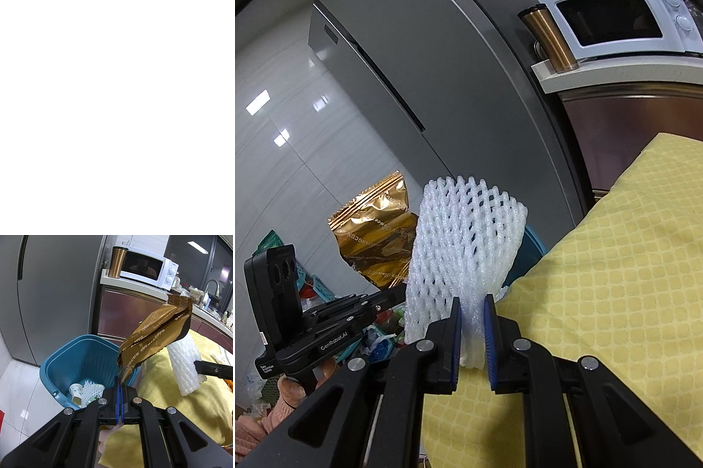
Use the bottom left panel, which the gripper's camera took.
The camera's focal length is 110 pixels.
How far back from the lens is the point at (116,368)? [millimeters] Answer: 314 millimeters
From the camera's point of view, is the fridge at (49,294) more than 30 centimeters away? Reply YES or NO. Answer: YES
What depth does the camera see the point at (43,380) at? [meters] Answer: 0.170 meters
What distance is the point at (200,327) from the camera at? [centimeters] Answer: 63.3 centimeters
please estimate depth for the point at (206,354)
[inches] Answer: 11.6 inches
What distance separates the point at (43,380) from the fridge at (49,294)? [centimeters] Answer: 47.6 centimeters
